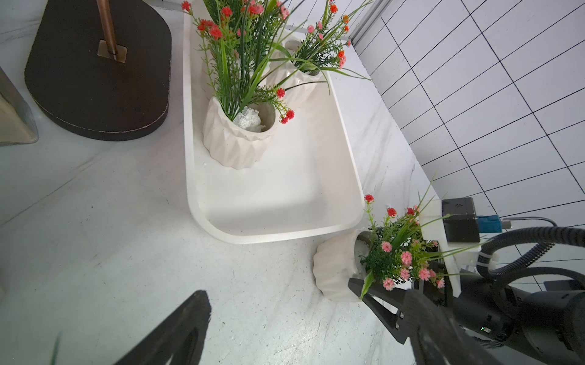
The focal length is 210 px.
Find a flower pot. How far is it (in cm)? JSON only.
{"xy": [236, 146], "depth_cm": 25.7}
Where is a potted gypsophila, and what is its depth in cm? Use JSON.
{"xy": [313, 55], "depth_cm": 33.1}
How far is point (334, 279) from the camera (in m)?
0.28
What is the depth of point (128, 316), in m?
0.20
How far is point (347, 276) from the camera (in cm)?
26.0
